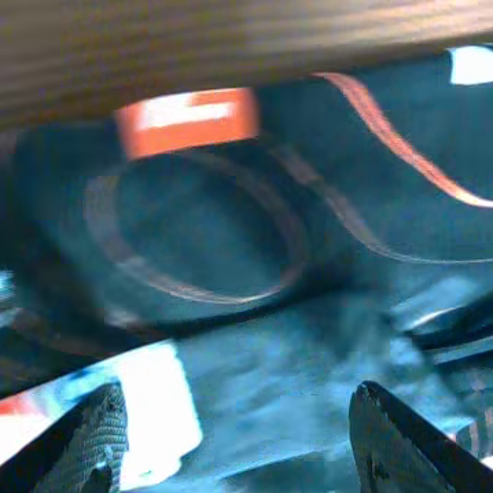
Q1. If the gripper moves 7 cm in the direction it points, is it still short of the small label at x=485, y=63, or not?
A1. No.

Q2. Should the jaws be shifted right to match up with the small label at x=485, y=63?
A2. Yes.

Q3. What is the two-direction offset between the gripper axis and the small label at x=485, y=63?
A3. 5.9 cm to the right and 6.5 cm up.

